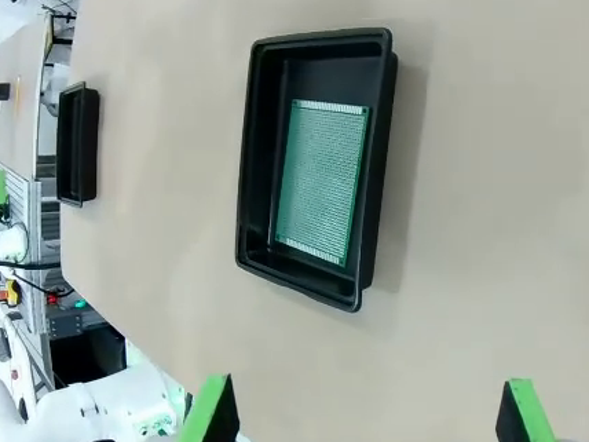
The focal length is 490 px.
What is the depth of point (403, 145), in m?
0.331
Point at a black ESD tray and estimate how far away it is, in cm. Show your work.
Location: (347, 66)
Edge pixels: (300, 291), (326, 32)
Apparent size = sqrt((326 - 300)^2 + (291 - 32)^2) = 260 px
True size ≈ 18.9 cm
Distance = focal length * true size / apparent size = 490 * 18.9 / 260 = 35.6 cm
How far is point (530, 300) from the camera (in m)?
0.286
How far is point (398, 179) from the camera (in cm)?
33.7
